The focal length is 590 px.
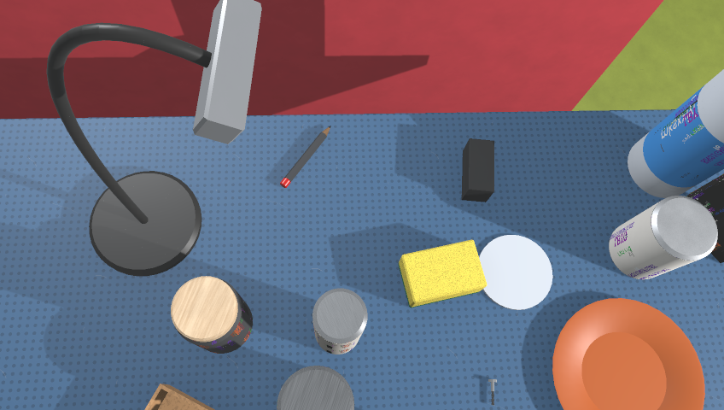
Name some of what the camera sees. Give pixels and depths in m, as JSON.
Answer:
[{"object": "can", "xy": [663, 237], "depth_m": 0.631}, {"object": "jar", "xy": [211, 314], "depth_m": 0.566}, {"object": "pencil", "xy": [305, 158], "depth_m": 0.744}, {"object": "coaster", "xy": [516, 272], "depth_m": 0.718}]

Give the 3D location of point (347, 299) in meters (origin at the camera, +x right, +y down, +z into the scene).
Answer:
(-0.014, 0.091, 0.565)

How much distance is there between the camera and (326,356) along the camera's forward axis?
2.220ft

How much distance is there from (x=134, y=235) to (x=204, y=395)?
0.20 m

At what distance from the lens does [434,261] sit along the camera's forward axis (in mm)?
680

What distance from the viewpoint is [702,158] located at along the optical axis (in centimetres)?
65.8

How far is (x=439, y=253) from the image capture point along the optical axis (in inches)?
26.91

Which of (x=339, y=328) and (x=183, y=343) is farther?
(x=183, y=343)

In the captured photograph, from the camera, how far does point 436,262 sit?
0.68 m

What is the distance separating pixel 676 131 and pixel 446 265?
12.00 inches

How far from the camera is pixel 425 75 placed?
3.718ft

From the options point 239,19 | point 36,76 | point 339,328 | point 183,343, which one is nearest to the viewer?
point 239,19

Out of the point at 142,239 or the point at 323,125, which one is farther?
the point at 323,125

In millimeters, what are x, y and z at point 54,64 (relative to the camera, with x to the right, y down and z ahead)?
(-192, -87, 365)

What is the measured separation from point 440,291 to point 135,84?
0.76 m

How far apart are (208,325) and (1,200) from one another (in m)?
0.35

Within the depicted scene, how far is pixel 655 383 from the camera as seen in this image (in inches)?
26.95

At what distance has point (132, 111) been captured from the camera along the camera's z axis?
121.4 cm
